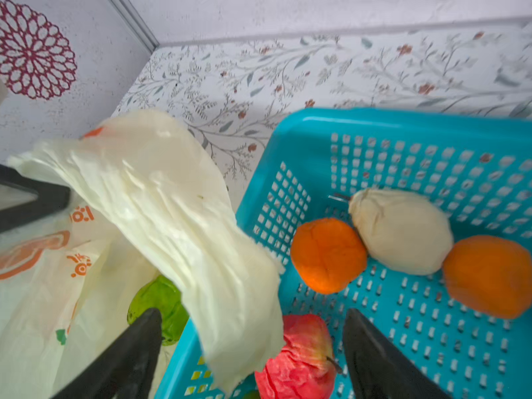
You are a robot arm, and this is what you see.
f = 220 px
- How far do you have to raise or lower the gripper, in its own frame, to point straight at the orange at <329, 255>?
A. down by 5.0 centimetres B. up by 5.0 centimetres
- A
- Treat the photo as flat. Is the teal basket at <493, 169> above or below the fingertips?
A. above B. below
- A
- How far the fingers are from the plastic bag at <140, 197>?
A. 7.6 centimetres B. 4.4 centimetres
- A
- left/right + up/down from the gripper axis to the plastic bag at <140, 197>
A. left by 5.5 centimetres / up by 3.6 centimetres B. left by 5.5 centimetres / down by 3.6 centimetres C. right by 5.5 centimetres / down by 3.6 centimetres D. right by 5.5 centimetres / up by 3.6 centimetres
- A
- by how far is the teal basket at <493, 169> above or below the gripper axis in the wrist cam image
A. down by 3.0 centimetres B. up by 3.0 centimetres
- B
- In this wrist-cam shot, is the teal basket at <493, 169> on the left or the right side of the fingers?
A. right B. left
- A
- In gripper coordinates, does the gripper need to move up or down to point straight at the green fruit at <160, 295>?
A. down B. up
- A
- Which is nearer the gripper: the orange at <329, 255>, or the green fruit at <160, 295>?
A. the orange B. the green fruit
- A
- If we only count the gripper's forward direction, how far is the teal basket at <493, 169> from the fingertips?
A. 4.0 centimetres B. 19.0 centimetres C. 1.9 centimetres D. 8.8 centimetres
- D
